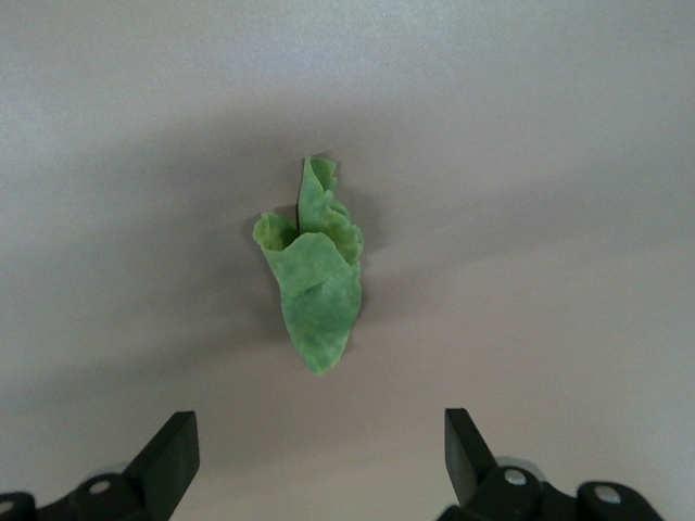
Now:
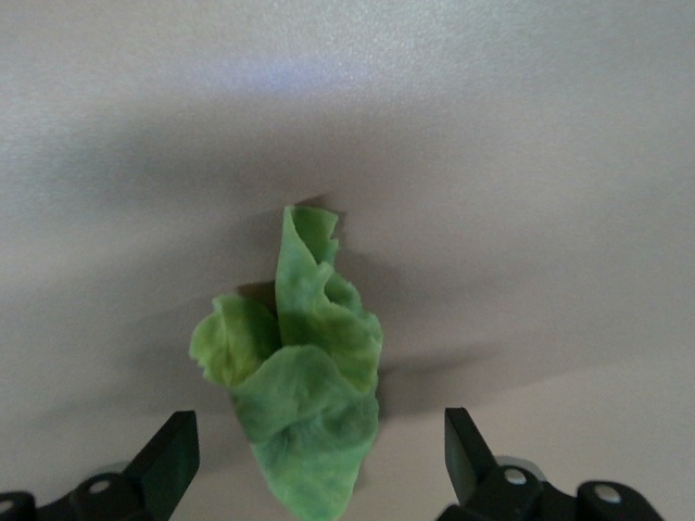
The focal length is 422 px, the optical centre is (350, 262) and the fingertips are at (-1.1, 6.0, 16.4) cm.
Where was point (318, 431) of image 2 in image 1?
[324, 297]
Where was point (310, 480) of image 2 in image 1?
[317, 336]
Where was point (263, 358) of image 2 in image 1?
[294, 239]
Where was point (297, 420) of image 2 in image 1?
[311, 285]
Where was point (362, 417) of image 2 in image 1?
[350, 292]
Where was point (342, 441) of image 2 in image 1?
[338, 307]
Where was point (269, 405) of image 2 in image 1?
[296, 268]
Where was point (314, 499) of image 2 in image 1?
[319, 349]
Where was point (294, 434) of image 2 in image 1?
[309, 298]
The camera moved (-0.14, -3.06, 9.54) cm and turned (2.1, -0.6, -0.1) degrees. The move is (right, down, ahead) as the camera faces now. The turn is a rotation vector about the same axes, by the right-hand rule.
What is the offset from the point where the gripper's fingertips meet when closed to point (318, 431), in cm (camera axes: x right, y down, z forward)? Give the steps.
In image 1: (324, 297)
Lens distortion: small
Without the rotation = (324, 297) rotated by (-2.1, 0.6, 0.1) degrees = (328, 313)
Disparity in y = 313 − 431 = -118 px
Pixels from centre = 313 − 262 = 51 px
Depth = (focal length × move down − pixels from centre × move ahead) / disparity = (422 × (-3.06) − 51 × 9.54) / (-118) = (-1291.32 − 486.54) / (-118) = -1777.86 / (-118) = 15.1 cm
Right of the camera = (x − centre x) × depth / focal length = (318 − 350) × 15.1 / 422 = -1.1 cm
Down from the camera = (y − centre y) × depth / focal length = (431 − 262) × 15.1 / 422 = 6.0 cm
From the fingertips = (right, down, depth) − fingertips = (-1.1, 6.0, 15.1) − (-1.1, 6.0, 16.4) = (0.0, 0.0, -1.3) cm
Is that point where the fingertips would close? yes
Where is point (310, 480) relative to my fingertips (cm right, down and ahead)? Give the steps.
In image 1: (317, 336)
Lens distortion: small
Without the rotation = (317, 336) rotated by (-2.1, 0.6, 0.1) degrees = (321, 352)
Disparity in y = 352 − 480 = -128 px
Pixels from centre = 352 − 262 = 90 px
Depth = (focal length × move down − pixels from centre × move ahead) / disparity = (422 × (-3.06) − 90 × 9.54) / (-128) = (-1291.32 − 858.6) / (-128) = -2149.92 / (-128) = 16.8 cm
Right of the camera = (x − centre x) × depth / focal length = (310 − 350) × 16.8 / 422 = -1.6 cm
Down from the camera = (y − centre y) × depth / focal length = (480 − 262) × 16.8 / 422 = 8.7 cm
From the fingertips = (right, down, depth) − fingertips = (-1.6, 8.7, 16.8) − (-1.1, 6.0, 16.4) = (-0.5, 2.7, 0.4) cm
Is that point where the fingertips would close? no
